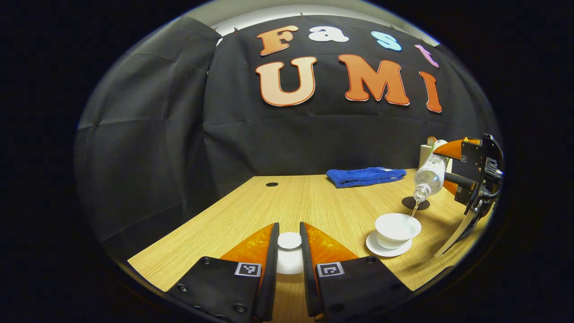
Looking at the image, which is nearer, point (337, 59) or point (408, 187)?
point (408, 187)

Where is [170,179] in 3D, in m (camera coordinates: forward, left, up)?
(0.387, 0.422, -0.060)

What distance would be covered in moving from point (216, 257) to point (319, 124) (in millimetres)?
646

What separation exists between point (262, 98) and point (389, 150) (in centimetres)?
68.1

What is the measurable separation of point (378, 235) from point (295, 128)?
57.7 cm

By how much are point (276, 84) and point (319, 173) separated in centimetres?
53.9

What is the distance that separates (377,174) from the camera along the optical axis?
1.659 ft

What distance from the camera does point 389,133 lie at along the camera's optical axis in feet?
1.82

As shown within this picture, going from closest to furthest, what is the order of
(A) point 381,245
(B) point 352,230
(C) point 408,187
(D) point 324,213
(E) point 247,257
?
(E) point 247,257, (A) point 381,245, (B) point 352,230, (D) point 324,213, (C) point 408,187

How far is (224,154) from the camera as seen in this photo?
26.29 inches

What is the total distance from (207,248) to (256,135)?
1.884 feet

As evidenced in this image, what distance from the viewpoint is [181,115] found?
43.1 cm

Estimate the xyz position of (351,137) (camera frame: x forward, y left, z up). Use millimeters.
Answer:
(607, -295, 139)

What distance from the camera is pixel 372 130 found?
0.57 meters

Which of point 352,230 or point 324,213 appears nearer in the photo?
point 352,230

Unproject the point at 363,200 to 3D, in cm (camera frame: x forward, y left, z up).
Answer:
(38.5, -23.3, -12.5)

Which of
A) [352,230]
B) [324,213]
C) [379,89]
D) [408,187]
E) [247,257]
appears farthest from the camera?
[379,89]

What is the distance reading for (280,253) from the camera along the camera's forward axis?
96 mm

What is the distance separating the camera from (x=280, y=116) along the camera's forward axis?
2.050 ft

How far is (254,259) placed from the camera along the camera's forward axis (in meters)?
0.08

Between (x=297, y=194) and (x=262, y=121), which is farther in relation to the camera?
(x=262, y=121)

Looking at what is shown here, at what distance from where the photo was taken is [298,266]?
0.08 m

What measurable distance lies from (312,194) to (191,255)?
0.42 metres
